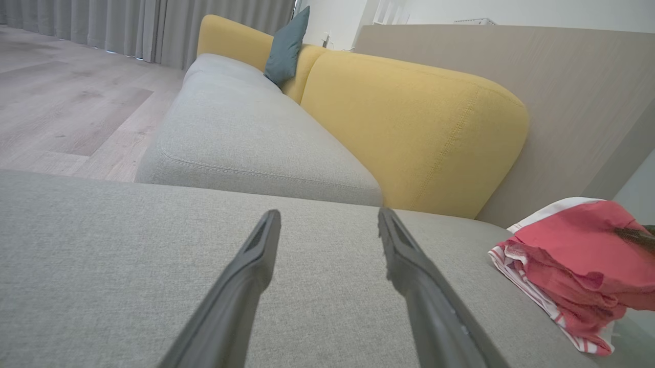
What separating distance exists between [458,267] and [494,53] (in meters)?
0.85

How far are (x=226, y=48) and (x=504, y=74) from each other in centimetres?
237.8

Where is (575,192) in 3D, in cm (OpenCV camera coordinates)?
(61.3, -0.7, 59.2)

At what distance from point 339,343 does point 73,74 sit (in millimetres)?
2438

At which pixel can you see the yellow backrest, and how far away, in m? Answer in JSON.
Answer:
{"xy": [410, 127], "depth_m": 0.690}

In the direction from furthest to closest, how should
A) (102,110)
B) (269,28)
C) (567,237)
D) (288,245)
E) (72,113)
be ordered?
(269,28) > (102,110) > (72,113) > (567,237) > (288,245)

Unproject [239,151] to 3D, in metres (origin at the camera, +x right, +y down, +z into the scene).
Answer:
(-0.183, -0.093, 0.522)

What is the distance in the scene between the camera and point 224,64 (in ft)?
5.61

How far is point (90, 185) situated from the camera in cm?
27.1

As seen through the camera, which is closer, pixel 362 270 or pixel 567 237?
pixel 362 270

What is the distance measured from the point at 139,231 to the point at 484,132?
692 mm

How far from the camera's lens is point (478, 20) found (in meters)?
0.93

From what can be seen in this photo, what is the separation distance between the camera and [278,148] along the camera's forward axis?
58.9cm

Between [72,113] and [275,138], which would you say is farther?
[72,113]

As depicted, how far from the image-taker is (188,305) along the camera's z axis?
0.577 feet

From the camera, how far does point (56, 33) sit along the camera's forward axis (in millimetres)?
2385

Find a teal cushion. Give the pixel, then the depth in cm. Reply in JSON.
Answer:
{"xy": [287, 46], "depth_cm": 162.6}

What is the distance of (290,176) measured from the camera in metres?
0.55

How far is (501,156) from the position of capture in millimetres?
665
